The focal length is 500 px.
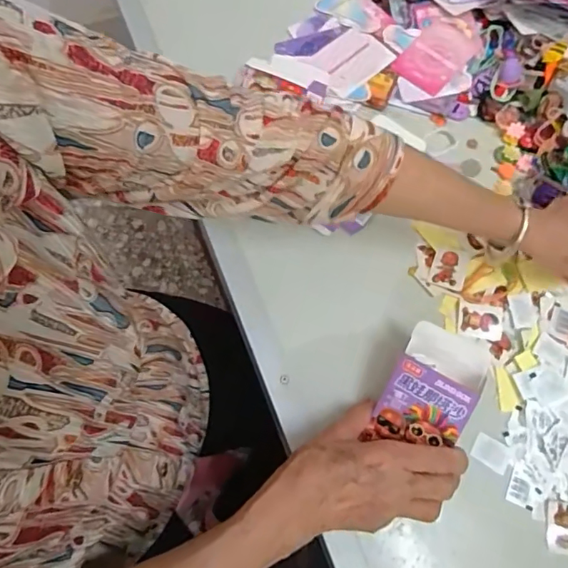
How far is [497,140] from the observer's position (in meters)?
0.544

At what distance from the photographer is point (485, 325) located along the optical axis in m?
0.469

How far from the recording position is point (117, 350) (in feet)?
1.157

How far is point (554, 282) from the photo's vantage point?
474 mm

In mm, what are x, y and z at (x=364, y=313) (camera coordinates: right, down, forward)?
(77, 28, 483)

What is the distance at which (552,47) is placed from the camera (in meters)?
0.523

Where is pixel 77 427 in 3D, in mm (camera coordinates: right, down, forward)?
(-125, 87, 306)

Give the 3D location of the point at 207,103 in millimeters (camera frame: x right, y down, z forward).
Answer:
(-44, -103, 288)

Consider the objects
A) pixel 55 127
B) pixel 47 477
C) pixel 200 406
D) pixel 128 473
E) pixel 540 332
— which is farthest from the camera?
pixel 200 406

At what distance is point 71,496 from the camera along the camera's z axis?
32.8cm

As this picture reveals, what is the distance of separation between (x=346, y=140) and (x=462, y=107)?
27.0cm

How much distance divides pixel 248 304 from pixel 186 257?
715 millimetres

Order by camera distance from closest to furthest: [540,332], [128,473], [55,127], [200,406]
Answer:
[55,127] < [128,473] < [540,332] < [200,406]

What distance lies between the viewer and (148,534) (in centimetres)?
45.3

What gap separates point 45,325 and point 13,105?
0.418 feet

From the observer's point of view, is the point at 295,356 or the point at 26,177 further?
the point at 295,356

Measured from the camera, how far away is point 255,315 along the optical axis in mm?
473

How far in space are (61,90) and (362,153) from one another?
0.654 feet

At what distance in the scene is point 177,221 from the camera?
117.6 cm

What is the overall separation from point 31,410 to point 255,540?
0.172 m

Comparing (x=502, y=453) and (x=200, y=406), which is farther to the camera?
(x=200, y=406)

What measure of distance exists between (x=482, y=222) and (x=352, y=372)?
0.558 feet

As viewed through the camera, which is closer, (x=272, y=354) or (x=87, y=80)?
(x=87, y=80)
